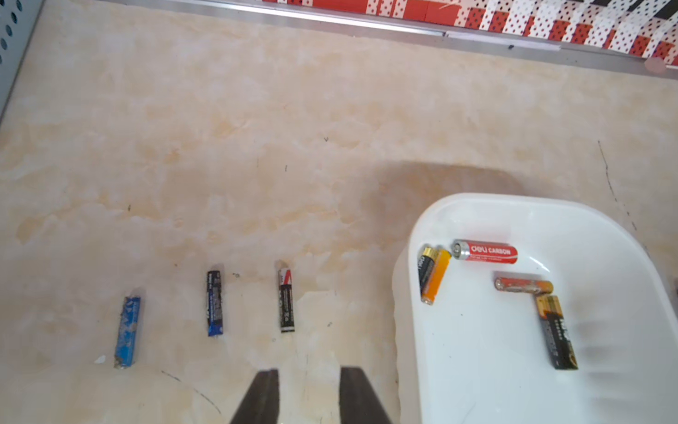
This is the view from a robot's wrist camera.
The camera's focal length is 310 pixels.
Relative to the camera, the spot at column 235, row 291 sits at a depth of 23 cm.
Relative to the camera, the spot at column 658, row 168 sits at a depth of 36 cm.
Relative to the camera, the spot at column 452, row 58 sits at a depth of 37 cm.
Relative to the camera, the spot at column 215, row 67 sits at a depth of 30 cm.
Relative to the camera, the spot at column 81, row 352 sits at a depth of 19 cm.
